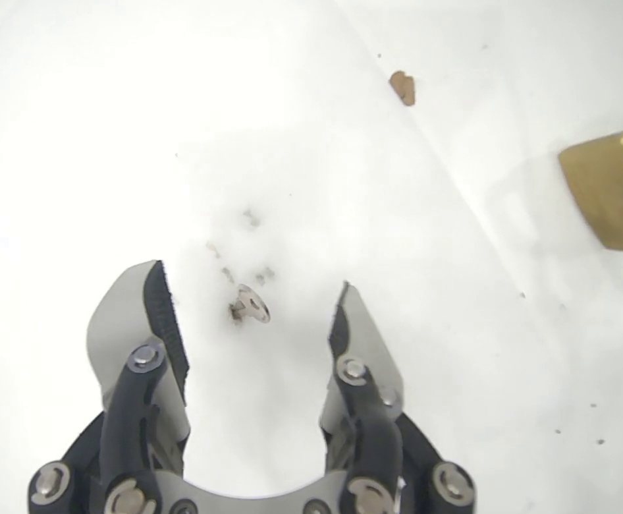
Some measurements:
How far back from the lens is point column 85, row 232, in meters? That's 0.150 m.
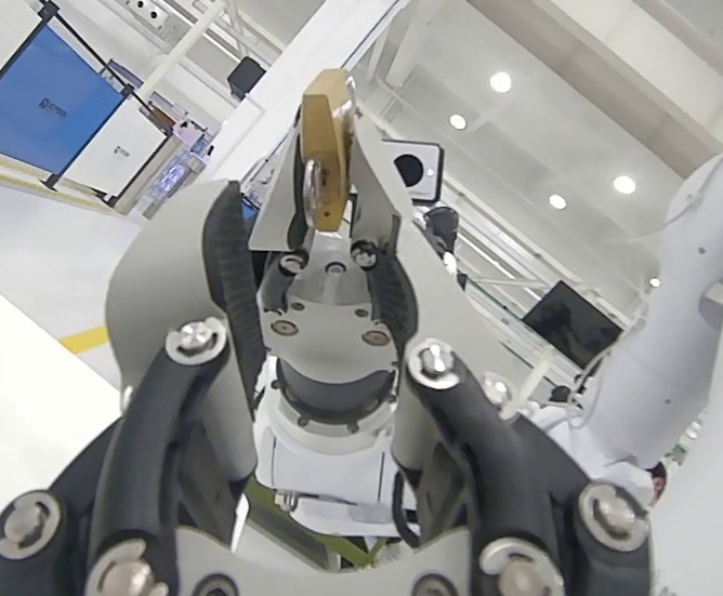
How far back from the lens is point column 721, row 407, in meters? That's 0.258 m.
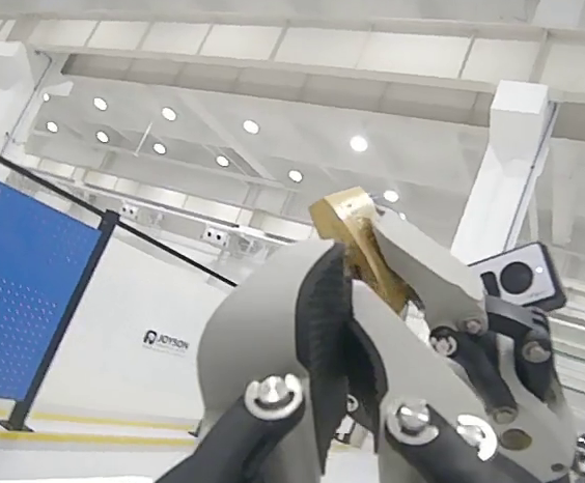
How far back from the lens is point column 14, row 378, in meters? That's 2.417 m.
